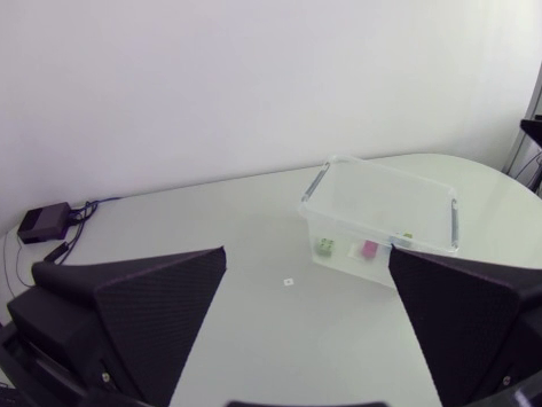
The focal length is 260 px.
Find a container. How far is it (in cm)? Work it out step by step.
Location: (375, 208)
Endpoints: (364, 277), (396, 169)
Size in the image = sqrt((396 - 364)**2 + (277 - 169)**2) = 113 px
Real size ~ 23.3 cm
Distance = focal length * real size / size in the image = 260 * 23.3 / 113 = 53.6 cm
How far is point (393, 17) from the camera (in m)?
0.595
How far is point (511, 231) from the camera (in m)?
0.615
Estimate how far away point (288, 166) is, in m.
0.820
